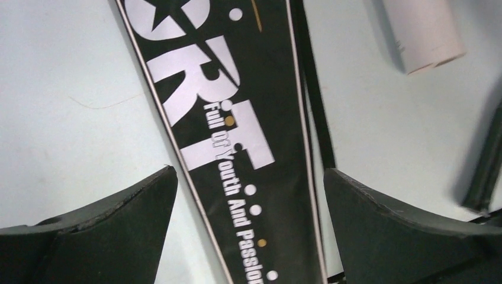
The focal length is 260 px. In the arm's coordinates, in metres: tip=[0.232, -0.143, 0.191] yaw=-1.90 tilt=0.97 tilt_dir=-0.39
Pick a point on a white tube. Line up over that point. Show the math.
White tube: at (429, 44)
Going straight down, the gripper lands at: (238, 168)
Error right in the picture ≈ 0.230 m
Error up in the picture ≈ 0.150 m
Picture right, in the arm's axes = (cos(yaw), sin(yaw)) = (cos(-1.90), sin(-1.90)) = (-0.323, -0.946)
Picture up, in the arm's axes = (-sin(yaw), cos(yaw)) = (0.946, -0.323)
Move = error right * picture right + error up * picture up = 0.230 * (-0.323, -0.946) + 0.150 * (0.946, -0.323) = (0.068, -0.266) m
Target = tip + move = (0.232, -0.143) + (0.068, -0.266) = (0.300, -0.409) m
Distance to move = sqrt(0.068^2 + (-0.266)^2) = 0.275 m
Already lined up (within 0.02 m)? 0.275 >= 0.02, so no
